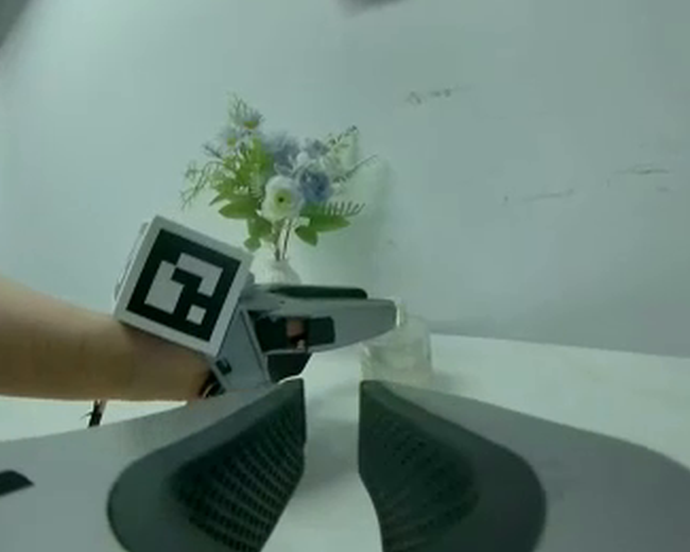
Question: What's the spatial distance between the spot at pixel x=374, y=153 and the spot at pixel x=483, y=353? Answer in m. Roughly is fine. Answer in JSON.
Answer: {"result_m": 0.30}

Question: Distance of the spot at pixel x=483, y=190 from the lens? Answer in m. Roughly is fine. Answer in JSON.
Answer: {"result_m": 0.39}

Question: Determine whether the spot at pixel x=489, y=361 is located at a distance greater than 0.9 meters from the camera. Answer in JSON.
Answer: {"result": false}

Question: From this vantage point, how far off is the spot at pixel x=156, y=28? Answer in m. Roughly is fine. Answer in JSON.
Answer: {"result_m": 0.51}

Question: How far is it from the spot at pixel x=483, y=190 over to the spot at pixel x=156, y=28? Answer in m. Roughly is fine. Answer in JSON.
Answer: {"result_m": 0.75}

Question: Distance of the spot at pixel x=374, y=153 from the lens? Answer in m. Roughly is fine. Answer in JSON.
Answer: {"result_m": 0.42}

